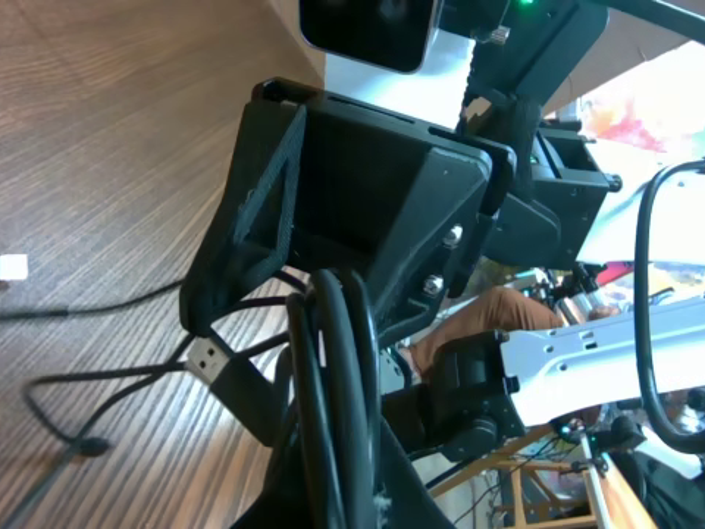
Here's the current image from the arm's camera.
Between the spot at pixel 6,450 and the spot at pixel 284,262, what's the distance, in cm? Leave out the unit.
17.1

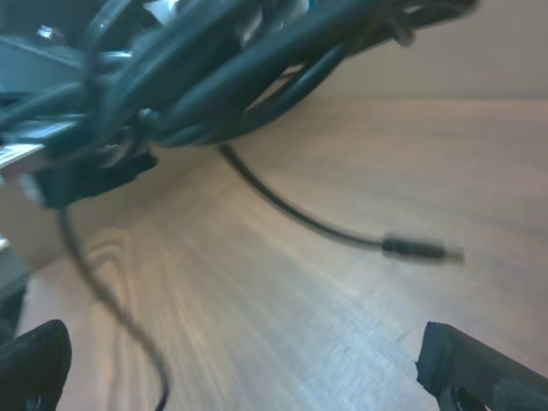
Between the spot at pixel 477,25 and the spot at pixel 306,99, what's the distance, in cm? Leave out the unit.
47.8

